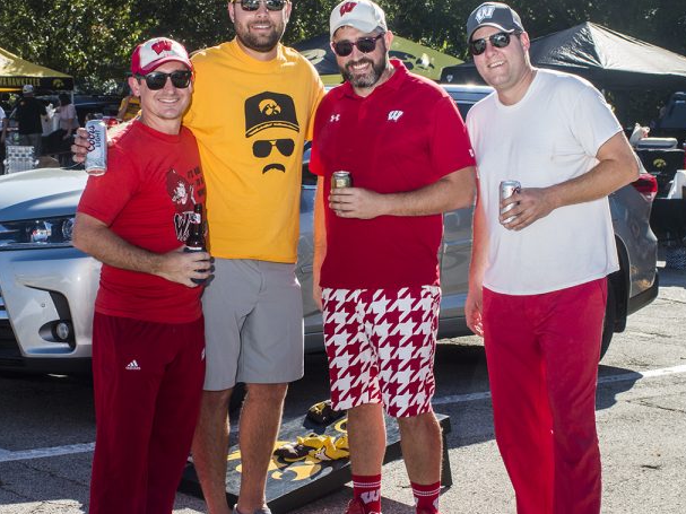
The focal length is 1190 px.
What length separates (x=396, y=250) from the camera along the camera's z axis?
434 cm

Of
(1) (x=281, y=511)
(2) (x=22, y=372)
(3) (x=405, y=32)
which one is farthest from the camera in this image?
(3) (x=405, y=32)

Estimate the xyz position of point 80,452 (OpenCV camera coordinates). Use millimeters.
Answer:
(-1286, 959, 5809)

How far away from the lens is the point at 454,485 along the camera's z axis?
18.1 ft

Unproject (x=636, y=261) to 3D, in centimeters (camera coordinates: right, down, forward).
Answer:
(194, 3, 789)

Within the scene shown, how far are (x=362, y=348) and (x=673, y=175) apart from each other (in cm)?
1380

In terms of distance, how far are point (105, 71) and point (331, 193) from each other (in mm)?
28399

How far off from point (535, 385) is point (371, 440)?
673 mm

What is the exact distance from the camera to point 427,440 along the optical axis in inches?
173

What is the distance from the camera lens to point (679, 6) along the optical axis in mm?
30844

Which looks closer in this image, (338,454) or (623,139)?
(623,139)

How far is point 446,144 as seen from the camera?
4295mm

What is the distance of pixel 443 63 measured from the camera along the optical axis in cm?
1972

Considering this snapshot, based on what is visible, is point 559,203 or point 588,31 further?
point 588,31

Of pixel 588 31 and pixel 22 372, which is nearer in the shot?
pixel 22 372

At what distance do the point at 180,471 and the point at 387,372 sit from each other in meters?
0.83

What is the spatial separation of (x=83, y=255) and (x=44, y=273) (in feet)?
0.70

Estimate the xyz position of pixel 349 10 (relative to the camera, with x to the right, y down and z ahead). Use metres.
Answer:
(0.02, -0.90, 4.37)

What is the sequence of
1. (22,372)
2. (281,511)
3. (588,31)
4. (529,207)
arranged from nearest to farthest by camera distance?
(529,207), (281,511), (22,372), (588,31)

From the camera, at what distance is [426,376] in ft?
14.3

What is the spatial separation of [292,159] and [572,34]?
13.9 metres

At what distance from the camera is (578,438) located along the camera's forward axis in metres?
4.05

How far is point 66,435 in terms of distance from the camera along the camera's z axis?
6108 mm
